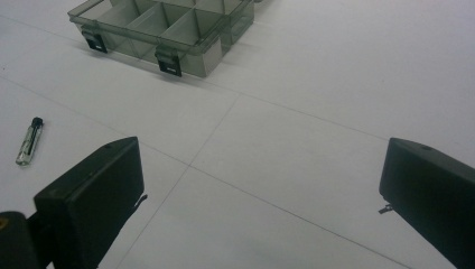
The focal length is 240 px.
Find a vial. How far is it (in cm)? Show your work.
Position in the image: (28, 141)
Edge pixels: (21, 165), (39, 117)
Size in the image = sqrt((39 - 21)^2 + (165 - 117)^2) = 51 px
Actual size ≈ 5.0 cm
Distance from the camera = focal length * actual size / size in the image = 240 * 5.0 / 51 = 23.5 cm
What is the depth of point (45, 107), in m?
0.260
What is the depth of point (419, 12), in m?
0.315
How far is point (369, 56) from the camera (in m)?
0.270
